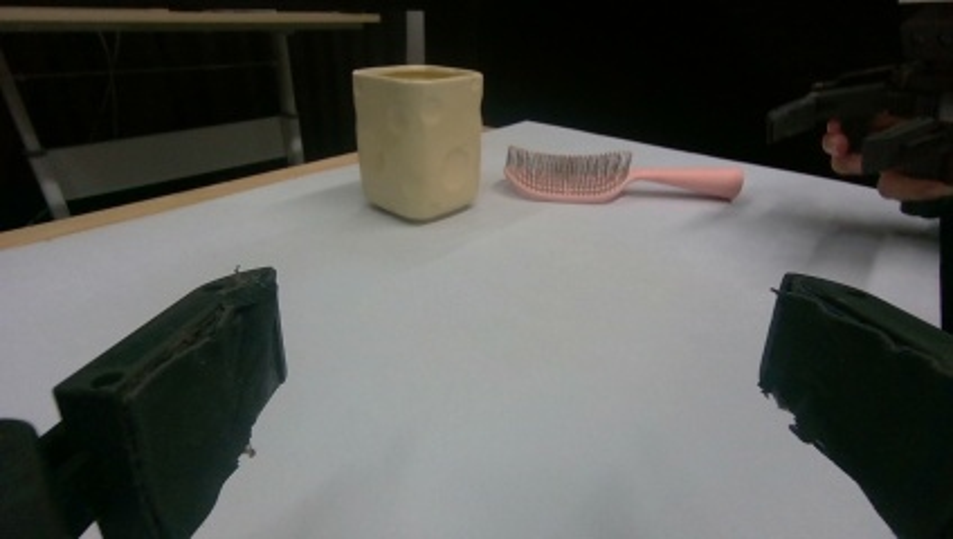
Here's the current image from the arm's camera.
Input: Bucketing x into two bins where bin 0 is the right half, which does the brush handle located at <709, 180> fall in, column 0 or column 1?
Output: column 0
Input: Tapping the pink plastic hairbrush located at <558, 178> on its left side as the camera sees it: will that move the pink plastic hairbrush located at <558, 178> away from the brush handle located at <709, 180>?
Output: no
